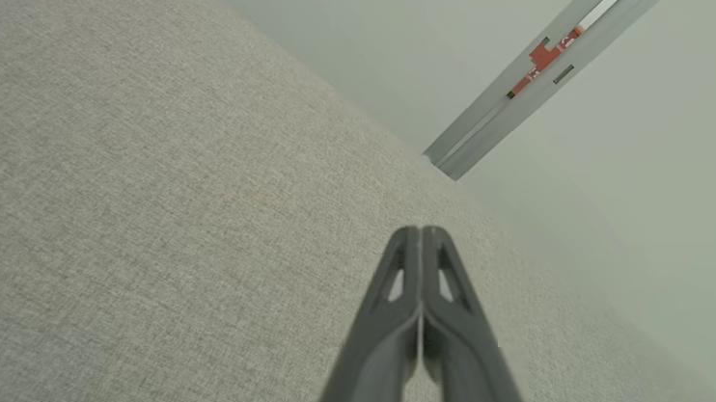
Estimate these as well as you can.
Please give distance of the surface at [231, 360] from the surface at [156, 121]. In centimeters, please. 13.4
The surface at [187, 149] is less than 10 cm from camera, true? No.
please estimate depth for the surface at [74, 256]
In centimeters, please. 19.0
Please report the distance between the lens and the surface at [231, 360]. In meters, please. 0.200
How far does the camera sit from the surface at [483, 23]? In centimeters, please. 66.8
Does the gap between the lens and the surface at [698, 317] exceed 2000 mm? No.
